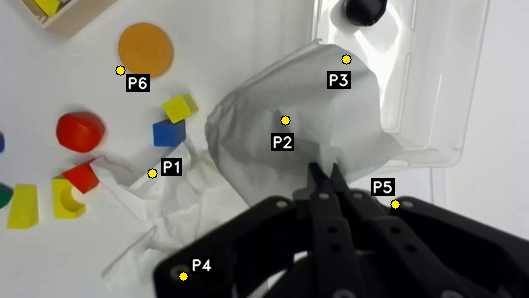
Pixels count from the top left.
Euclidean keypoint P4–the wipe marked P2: 10 cm
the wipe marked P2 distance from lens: 16 cm
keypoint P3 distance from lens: 17 cm
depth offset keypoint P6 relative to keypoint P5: 31 cm
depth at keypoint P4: 8 cm
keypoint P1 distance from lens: 41 cm
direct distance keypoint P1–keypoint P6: 16 cm
